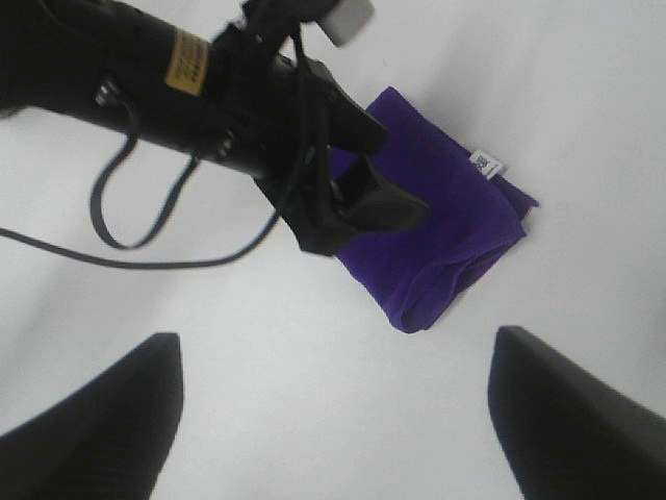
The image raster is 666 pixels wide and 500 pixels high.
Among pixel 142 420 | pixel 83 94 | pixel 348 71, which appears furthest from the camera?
pixel 348 71

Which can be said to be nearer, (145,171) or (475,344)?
(475,344)

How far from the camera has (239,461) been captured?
0.441m

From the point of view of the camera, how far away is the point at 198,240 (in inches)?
18.57

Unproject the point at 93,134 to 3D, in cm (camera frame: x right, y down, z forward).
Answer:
(-24.2, -9.8, 52.9)

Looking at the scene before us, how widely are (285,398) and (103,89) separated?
0.298m

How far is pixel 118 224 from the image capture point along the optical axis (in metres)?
0.506

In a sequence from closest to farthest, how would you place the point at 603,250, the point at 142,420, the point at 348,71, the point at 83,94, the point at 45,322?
the point at 142,420
the point at 83,94
the point at 603,250
the point at 348,71
the point at 45,322

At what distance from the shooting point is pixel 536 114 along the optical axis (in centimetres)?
39.5

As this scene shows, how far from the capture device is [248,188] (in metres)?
0.460

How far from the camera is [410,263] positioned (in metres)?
0.404

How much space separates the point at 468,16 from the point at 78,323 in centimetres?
44.9

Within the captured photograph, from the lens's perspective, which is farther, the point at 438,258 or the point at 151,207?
the point at 151,207

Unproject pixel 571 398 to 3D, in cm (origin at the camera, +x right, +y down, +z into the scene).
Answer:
(3.9, 2.7, 8.6)

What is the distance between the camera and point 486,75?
0.408 m

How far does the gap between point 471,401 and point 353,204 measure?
0.202 m

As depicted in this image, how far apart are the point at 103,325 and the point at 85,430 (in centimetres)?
46.3

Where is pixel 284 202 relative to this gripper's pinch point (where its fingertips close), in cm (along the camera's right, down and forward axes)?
(-2.6, -4.7, 16.0)

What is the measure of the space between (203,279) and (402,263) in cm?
18.2

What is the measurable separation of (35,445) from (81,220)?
0.499m

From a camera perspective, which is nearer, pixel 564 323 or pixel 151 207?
pixel 564 323

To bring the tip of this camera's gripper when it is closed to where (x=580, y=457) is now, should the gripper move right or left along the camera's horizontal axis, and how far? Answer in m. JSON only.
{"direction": "right", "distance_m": 0.039}

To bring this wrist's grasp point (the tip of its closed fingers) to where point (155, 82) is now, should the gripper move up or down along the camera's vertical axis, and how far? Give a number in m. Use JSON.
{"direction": "up", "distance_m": 0.097}

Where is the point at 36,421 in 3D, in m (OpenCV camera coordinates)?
(-0.046, 0.029, 0.081)

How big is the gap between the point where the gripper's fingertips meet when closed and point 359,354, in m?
0.308

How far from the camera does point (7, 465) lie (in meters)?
0.069

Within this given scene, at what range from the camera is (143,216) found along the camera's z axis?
49.5cm
